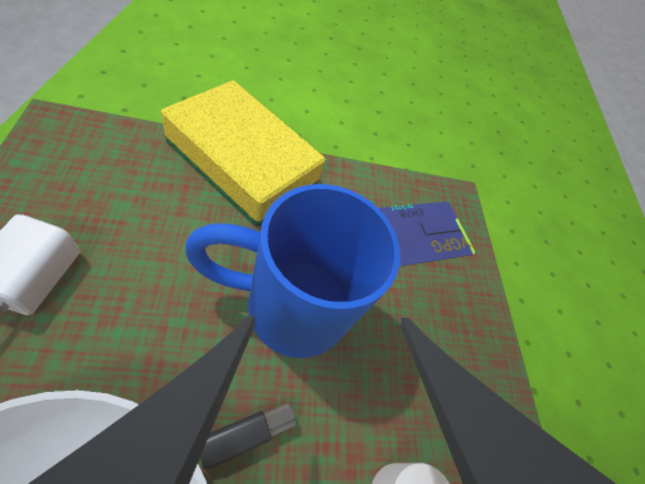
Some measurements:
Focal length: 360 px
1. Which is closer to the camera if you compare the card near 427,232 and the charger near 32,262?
the charger
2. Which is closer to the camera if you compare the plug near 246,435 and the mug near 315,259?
the plug
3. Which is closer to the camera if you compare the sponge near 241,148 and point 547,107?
the sponge near 241,148
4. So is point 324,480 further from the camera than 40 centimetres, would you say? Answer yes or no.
No.
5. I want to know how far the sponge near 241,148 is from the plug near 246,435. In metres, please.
About 0.180 metres apart.
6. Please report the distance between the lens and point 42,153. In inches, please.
Roughly 9.9 inches from the viewpoint.
